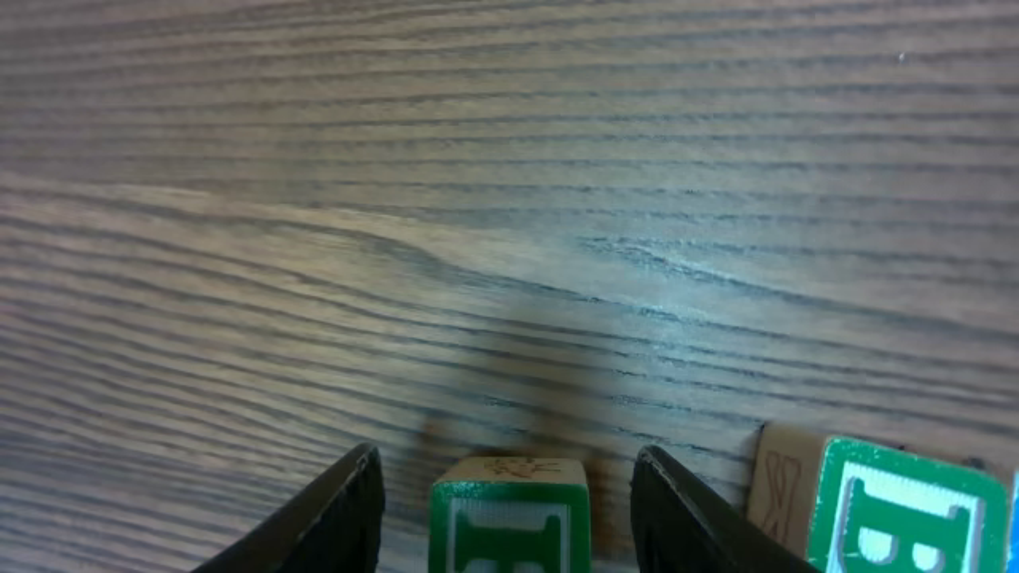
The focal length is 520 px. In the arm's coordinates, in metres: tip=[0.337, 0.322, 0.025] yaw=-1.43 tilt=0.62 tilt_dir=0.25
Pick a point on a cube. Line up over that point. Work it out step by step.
Cube: at (511, 506)
Where the gripper would land: (504, 473)
Offset right in the image ~ 0.001 m
Offset up in the image ~ -0.005 m
Image right, in the arm's axes = (cos(yaw), sin(yaw)) = (cos(-1.43), sin(-1.43)) = (0.140, -0.990)
Image up, in the arm's axes = (-sin(yaw), cos(yaw)) = (0.990, 0.140)
Move = offset right * image right + offset up * image up = 0.001 * (0.140, -0.990) + (-0.005) * (0.990, 0.140) = (-0.005, -0.002) m
Target = tip + move = (0.337, 0.322) + (-0.005, -0.002) = (0.332, 0.320) m
Length of the move = sqrt((-0.005)**2 + (-0.002)**2) = 0.005 m
Lined up before moving (within 0.02 m)? 0.005 < 0.02, so yes
